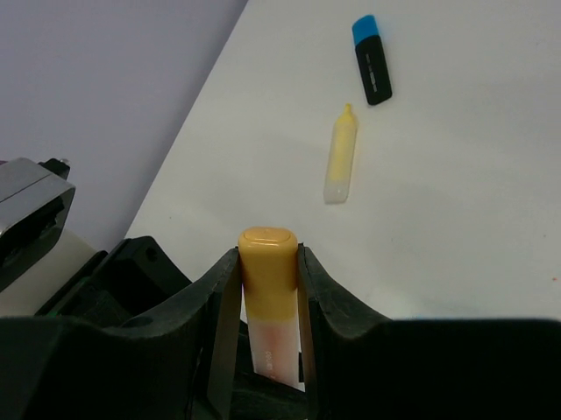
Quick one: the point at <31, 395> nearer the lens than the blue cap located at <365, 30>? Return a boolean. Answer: true
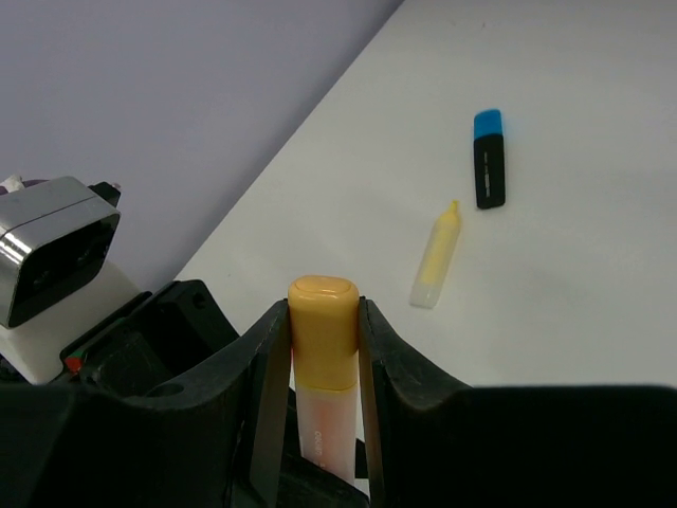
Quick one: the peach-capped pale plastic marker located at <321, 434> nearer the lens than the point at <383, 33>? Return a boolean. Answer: true
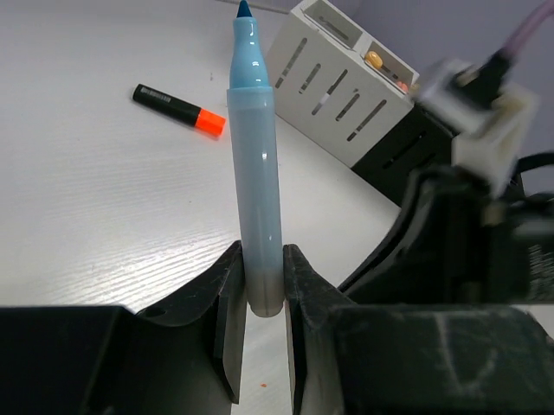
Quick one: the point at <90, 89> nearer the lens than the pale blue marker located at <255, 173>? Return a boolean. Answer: false
